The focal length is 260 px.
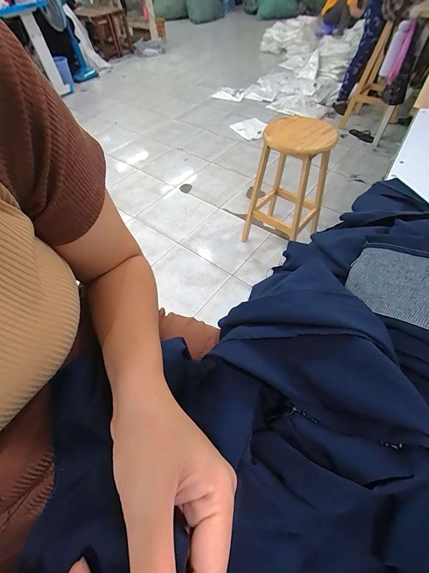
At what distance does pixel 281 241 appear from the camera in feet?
4.826

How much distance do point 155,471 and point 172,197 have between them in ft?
5.612

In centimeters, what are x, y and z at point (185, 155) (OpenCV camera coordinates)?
(-21.0, -96.1, 192.8)

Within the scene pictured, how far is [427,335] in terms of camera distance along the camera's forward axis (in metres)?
0.269

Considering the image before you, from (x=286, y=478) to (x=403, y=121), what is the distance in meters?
2.768

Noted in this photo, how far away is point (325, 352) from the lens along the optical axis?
0.253 metres

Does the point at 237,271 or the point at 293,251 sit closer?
the point at 293,251

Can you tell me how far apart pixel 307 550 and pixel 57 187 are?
378 millimetres

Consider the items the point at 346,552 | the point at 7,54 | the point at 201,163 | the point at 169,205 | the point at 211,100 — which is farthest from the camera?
the point at 211,100

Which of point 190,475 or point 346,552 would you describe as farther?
point 346,552

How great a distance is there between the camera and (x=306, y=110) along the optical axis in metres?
2.355

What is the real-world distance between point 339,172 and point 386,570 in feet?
6.706

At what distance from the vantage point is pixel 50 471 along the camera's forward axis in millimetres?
248

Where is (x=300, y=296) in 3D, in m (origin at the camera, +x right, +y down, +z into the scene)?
(0.096, 0.012, 0.294)

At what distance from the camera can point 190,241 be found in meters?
1.480

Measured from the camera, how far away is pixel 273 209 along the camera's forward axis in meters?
1.527

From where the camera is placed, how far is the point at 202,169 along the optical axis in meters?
1.785

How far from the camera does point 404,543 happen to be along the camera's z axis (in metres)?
0.222

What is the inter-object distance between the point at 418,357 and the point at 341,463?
0.483 ft

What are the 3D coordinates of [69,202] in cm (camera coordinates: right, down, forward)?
(-11.4, -6.6, 20.7)

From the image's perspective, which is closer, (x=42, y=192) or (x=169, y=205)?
(x=42, y=192)

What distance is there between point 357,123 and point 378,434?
9.116ft

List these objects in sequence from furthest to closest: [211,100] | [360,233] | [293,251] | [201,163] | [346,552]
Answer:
[211,100], [201,163], [293,251], [360,233], [346,552]
